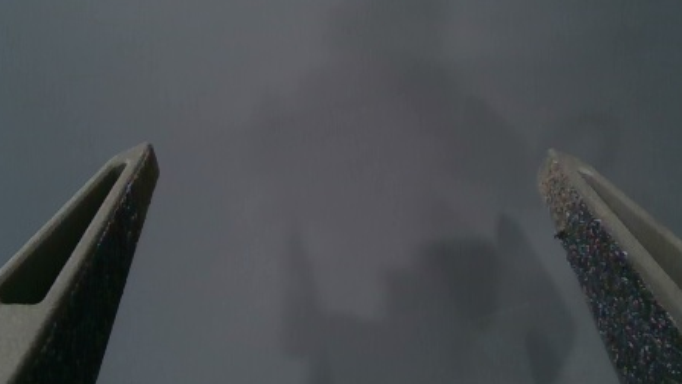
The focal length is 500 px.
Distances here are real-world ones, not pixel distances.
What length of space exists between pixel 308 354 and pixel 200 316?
0.06m

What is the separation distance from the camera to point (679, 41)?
0.23 metres

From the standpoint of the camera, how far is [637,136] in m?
0.23

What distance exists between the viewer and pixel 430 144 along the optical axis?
248mm

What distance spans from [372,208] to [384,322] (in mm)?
56

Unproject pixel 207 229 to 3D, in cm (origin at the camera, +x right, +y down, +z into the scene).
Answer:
(-7.3, 2.0, 26.6)

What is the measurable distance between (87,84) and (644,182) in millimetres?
304

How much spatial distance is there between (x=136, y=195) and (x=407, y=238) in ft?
0.53

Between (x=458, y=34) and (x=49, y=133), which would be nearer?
(x=458, y=34)

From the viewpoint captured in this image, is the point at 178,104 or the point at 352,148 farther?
the point at 178,104

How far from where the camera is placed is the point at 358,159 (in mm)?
254

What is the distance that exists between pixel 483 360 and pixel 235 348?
123mm

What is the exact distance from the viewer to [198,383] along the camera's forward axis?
258 mm

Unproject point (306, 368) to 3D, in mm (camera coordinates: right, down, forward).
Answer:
(-18, 88, 249)

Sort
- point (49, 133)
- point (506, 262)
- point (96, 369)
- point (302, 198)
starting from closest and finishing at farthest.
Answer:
1. point (96, 369)
2. point (506, 262)
3. point (302, 198)
4. point (49, 133)

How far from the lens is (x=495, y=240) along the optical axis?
0.782 feet

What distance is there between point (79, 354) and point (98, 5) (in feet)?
0.93

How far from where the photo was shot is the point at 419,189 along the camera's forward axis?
9.75 inches

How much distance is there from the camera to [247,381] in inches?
9.99

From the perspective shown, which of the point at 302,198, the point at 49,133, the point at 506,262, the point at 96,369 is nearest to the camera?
the point at 96,369

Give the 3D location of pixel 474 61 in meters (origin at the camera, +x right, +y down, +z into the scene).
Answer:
(0.066, -0.065, 0.248)

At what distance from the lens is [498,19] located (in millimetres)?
248

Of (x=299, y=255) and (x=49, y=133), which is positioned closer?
(x=299, y=255)
